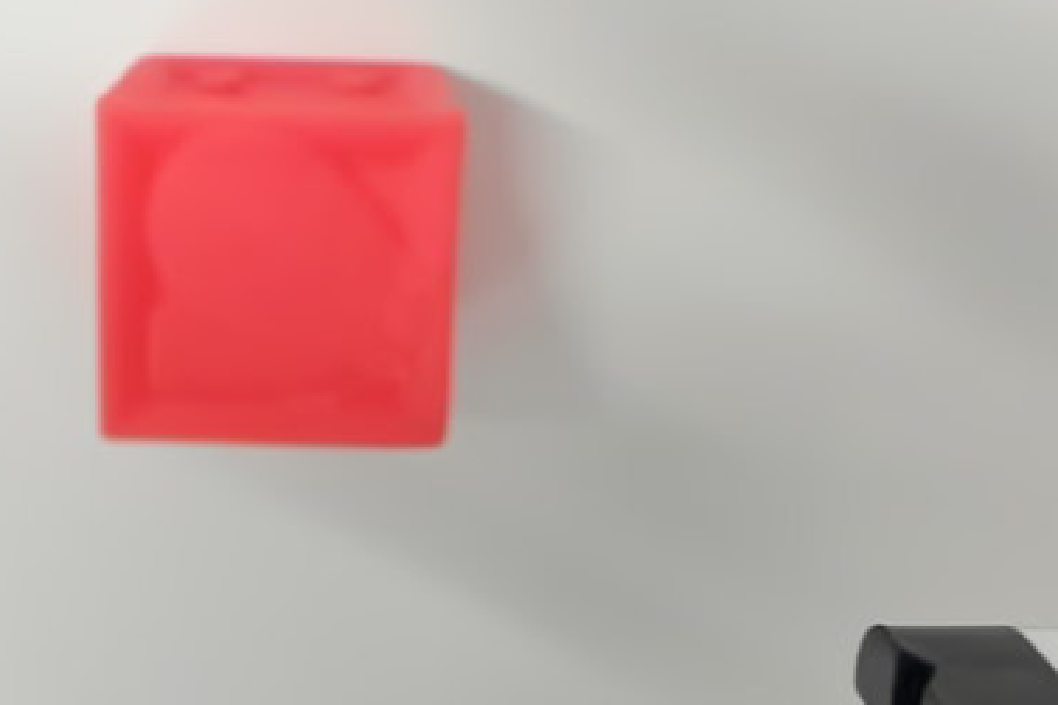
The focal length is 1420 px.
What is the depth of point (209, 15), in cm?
25.2
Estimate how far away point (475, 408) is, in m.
0.275
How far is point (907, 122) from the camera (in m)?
0.258
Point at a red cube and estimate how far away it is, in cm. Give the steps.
Position in the image: (276, 195)
Edges: (103, 245), (456, 256)
Apparent size = √((456 − 103)² + (256 − 245)²) = 353 px
Real size ≈ 5.2 cm
Distance = focal length × real size ÷ apparent size = 1420 × 5.2 ÷ 353 = 20.9 cm
